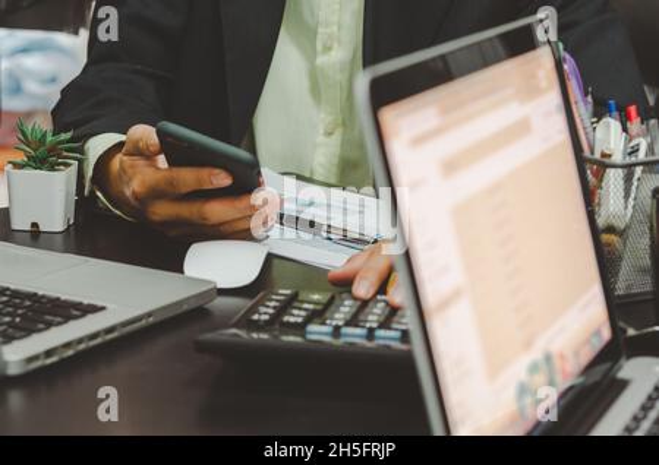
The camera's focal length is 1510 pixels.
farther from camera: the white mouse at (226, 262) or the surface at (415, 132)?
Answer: the white mouse at (226, 262)
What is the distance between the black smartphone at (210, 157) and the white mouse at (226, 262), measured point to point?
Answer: 0.11 meters
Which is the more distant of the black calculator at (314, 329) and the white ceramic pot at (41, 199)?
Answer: the white ceramic pot
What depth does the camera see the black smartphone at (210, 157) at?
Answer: 1.51 meters
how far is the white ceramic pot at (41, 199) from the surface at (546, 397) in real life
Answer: 0.71 meters
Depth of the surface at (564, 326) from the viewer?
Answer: 1.17 meters
